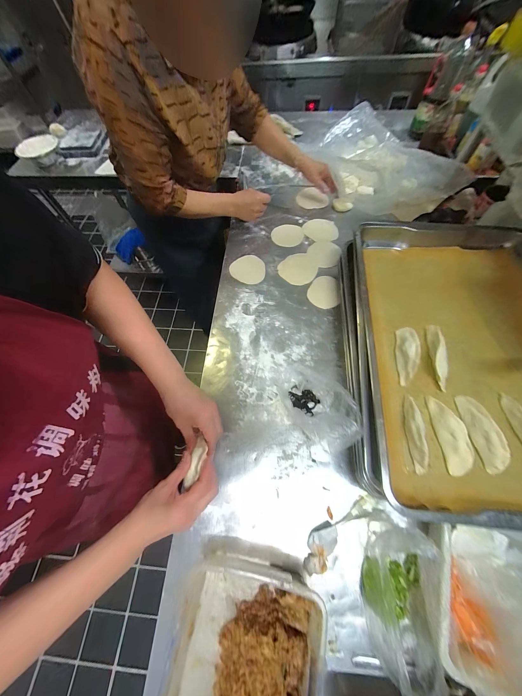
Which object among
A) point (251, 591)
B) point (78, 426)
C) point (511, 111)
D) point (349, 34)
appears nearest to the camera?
point (78, 426)

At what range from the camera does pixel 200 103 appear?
536mm

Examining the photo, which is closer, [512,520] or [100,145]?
[512,520]

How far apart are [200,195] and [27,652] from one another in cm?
81.8

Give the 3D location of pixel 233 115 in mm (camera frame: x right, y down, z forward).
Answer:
(-77, -662, 671)

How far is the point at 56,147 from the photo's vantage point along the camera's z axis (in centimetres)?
95.4

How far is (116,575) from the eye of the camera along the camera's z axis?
29.2cm

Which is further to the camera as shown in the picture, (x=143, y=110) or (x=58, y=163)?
(x=58, y=163)

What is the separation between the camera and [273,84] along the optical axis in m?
1.45

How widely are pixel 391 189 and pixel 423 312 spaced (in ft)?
1.82

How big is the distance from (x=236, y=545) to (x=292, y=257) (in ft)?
2.32

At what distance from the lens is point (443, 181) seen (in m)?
0.76

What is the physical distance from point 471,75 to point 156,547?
7.187 feet

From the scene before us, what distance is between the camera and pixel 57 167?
94.7 centimetres

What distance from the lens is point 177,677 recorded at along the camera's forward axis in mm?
368

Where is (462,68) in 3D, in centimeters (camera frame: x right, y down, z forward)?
(70.9, -98.6, 82.9)

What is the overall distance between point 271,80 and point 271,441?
2.05 meters

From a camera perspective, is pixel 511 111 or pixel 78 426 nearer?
pixel 78 426

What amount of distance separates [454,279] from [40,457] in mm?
760

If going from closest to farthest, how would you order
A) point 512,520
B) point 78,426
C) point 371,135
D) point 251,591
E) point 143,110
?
point 78,426, point 512,520, point 251,591, point 143,110, point 371,135

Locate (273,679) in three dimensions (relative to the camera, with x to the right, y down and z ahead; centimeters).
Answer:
(1.6, 44.5, 31.6)

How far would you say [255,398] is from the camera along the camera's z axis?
1.764 ft

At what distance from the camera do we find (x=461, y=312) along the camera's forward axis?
50.5 cm
